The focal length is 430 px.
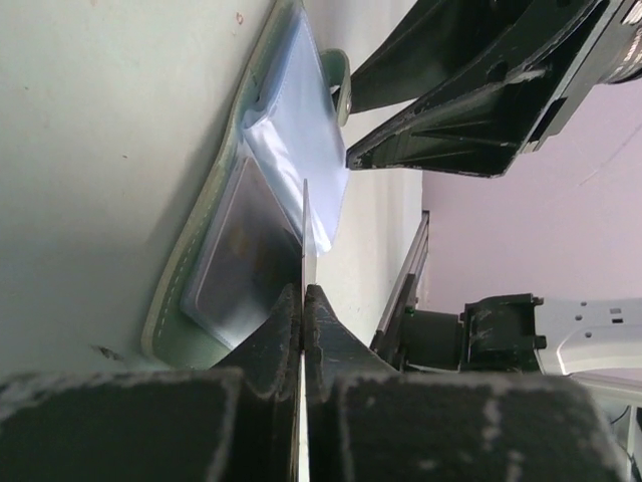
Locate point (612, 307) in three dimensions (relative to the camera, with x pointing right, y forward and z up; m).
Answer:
(0.266, 0.398, -0.061)

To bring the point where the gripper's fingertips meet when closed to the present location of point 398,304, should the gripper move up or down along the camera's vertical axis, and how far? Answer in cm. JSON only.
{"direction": "down", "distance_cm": 5.4}

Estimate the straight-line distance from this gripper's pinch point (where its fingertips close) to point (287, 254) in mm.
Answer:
31

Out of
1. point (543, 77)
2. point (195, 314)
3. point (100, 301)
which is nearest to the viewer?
point (100, 301)

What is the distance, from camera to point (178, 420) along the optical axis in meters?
0.031

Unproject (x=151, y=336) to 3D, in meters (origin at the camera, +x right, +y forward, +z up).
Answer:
(-0.045, 0.112, -0.025)

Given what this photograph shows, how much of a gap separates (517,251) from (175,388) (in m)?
0.775

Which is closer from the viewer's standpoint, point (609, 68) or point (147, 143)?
point (147, 143)

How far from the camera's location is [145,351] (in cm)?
11.3

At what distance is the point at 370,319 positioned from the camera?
381 millimetres

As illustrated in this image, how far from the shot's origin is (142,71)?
0.107 meters

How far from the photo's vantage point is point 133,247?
108 mm

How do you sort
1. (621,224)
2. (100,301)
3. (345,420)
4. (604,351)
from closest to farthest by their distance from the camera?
(345,420) < (100,301) < (604,351) < (621,224)

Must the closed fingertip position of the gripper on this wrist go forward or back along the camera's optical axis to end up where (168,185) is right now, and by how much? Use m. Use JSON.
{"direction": "back", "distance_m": 0.031}

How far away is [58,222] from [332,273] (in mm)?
191

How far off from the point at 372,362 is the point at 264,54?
125 millimetres

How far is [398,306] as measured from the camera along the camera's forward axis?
489 mm

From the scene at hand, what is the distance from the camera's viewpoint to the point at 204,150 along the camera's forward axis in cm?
13.4

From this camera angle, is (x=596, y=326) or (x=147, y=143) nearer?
(x=147, y=143)

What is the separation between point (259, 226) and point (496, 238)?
662mm

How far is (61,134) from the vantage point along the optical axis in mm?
87

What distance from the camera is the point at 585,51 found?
0.545 ft

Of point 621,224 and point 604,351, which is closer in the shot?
point 604,351

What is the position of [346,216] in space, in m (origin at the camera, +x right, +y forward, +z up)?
(0.017, 0.287, 0.016)

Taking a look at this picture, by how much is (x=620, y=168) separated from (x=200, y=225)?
0.697 meters

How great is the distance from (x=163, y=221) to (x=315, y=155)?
0.090 metres

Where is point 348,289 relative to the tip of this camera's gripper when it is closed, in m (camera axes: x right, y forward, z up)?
(0.025, 0.157, -0.016)
